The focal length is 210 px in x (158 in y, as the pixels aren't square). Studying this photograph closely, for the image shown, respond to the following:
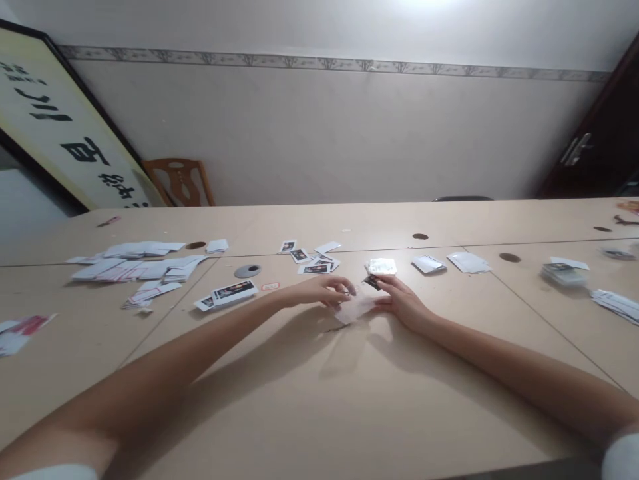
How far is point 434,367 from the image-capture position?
0.911 ft

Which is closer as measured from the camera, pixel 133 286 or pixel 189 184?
pixel 133 286

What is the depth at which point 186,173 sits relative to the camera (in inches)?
81.11

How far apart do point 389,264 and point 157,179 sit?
241.0cm

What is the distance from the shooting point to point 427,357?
0.294 m

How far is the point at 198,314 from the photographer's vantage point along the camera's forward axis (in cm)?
47.9

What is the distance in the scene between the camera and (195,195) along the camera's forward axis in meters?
2.191

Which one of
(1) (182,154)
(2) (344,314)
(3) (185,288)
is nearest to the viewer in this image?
(2) (344,314)

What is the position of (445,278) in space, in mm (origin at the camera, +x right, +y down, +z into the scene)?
(307, 125, 466)

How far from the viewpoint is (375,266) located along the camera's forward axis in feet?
1.720

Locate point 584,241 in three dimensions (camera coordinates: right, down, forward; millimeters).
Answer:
(895, 6, 544)

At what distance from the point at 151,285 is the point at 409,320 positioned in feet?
1.910

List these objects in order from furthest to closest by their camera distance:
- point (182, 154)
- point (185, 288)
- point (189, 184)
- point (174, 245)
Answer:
point (189, 184)
point (182, 154)
point (174, 245)
point (185, 288)

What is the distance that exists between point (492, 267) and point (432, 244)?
0.182 metres

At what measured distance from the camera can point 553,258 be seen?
1.584 feet

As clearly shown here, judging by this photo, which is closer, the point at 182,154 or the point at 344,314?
the point at 344,314

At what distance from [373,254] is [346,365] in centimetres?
34.7

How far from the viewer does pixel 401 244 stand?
61.7 cm

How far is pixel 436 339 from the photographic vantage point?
0.975ft

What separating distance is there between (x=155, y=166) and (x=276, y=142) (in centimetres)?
104.6

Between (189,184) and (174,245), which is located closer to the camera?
(174,245)

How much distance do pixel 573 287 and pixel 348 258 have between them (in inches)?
21.74

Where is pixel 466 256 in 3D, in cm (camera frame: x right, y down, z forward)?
(41.8, 6.1, 53.0)
